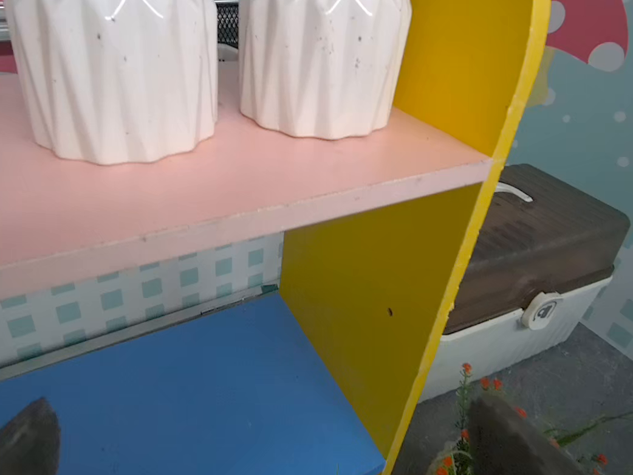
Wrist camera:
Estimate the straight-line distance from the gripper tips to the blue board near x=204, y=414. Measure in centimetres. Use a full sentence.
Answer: The Euclidean distance from the gripper fingertips to the blue board near x=204, y=414 is 30.1 centimetres.
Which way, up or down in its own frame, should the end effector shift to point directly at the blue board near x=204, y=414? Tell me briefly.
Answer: Shift down.
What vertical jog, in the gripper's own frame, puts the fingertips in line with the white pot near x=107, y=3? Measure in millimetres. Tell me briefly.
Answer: The gripper should go 79 millimetres up.
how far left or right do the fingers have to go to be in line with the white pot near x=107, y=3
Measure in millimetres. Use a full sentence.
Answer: In the left-right direction, the white pot near x=107, y=3 is displaced from the claw by 56 millimetres to the left.
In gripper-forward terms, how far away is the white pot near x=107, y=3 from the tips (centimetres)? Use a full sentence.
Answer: The along-axis distance from the fingertips to the white pot near x=107, y=3 works out to 9.9 centimetres.
